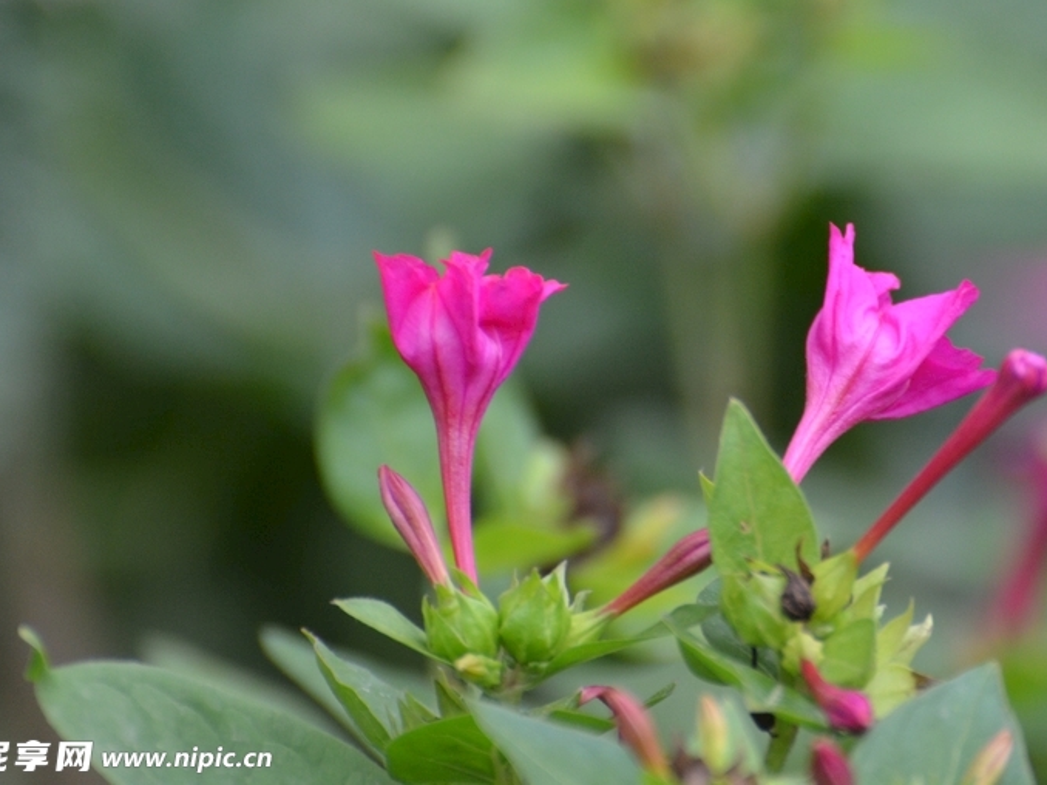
Q: Which of the blurred pink flower in background seen at x=1040, y=536 or the flower stalk seen at x=969, y=438 is the shorter distance from the camera?
A: the flower stalk
Q: Which of the magenta trumpet flower seen at x=860, y=380 or the green leaf seen at x=233, y=677 is the shorter distance from the camera?
A: the magenta trumpet flower
Q: Which of the surface at x=522, y=70 or the surface at x=454, y=311 is the shorter distance from the camera?
A: the surface at x=454, y=311
Q: Which of the flower tube seen at x=460, y=354 or the surface at x=8, y=36 is the shorter distance from the camera?
A: the flower tube seen at x=460, y=354
Q: Camera distance of the surface at x=527, y=496 in metres?
A: 0.31 m
Q: Kindly provide the distance between the green leaf seen at x=233, y=677 and the flower stalk seen at x=969, y=438. Give it in metres.
A: 0.13 m
